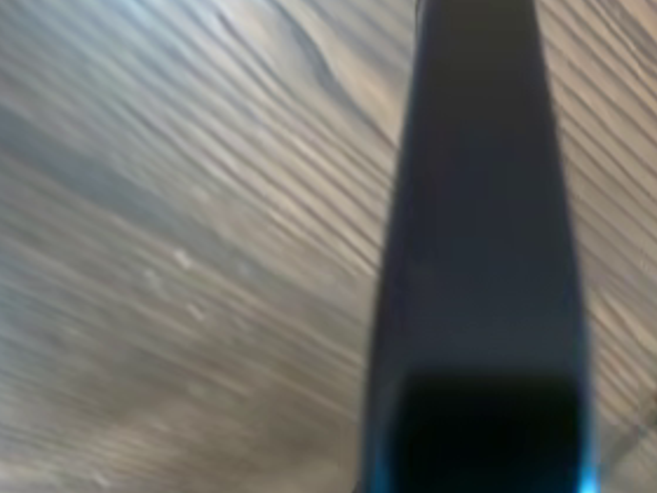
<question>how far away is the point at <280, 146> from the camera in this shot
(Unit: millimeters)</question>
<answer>245 millimeters</answer>
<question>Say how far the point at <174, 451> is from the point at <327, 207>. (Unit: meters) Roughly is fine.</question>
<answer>0.10 meters</answer>
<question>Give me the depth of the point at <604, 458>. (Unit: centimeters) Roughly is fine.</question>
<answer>42 centimeters</answer>
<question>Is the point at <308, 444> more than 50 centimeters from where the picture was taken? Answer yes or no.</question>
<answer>no</answer>
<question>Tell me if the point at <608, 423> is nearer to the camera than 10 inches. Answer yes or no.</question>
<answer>no</answer>
